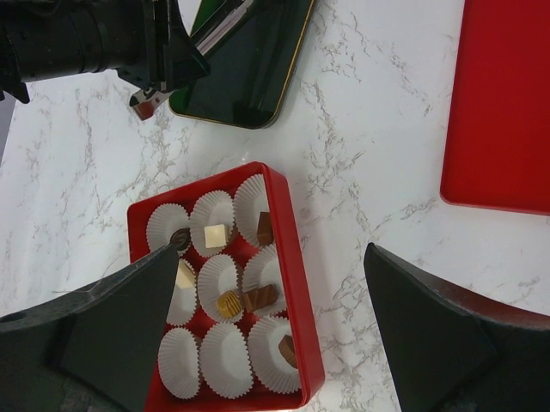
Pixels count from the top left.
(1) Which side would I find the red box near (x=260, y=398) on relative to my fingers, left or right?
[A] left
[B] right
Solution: A
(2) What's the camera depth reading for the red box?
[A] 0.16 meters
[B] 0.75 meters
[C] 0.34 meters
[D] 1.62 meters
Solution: C
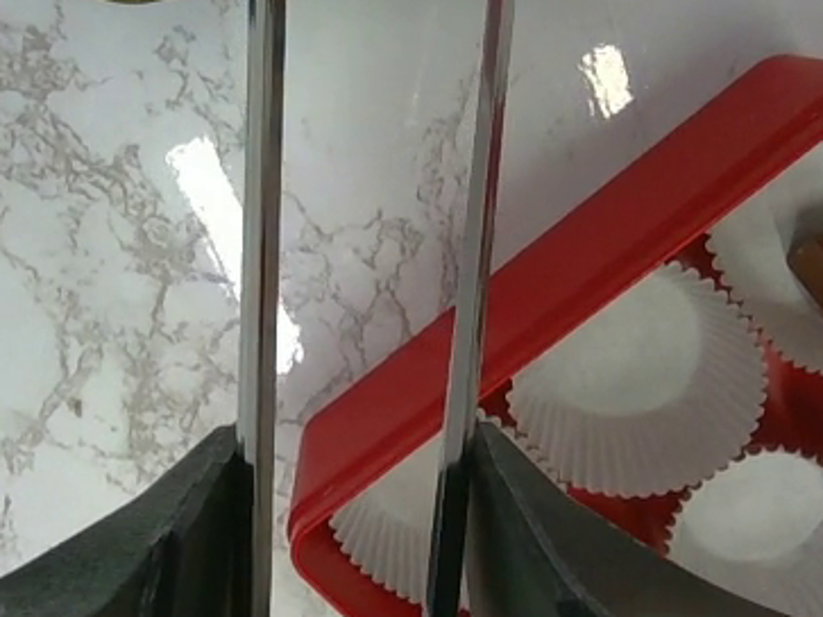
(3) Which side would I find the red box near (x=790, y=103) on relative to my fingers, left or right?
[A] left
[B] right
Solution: B
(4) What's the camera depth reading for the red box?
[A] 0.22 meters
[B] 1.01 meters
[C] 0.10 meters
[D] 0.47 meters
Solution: A
